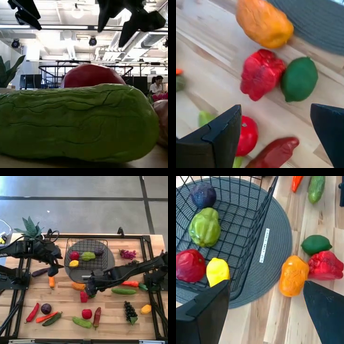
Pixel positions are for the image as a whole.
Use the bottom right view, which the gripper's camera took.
Comparing the red tomato at 188,264 and the purple onion at 203,195, the smaller distance from the camera belongs to the red tomato.
Physically, the green pepper at 205,226 is about 9.1cm in length.
A grasp on the green pepper at 205,226 requires a jaw opening of about 6.3cm.
The purple onion at 203,195 and the green pepper at 205,226 sit about 8.7cm from each other.
Taking depth into account, the red tomato at 188,264 and the yellow lemon at 217,271 are 5.5cm apart.
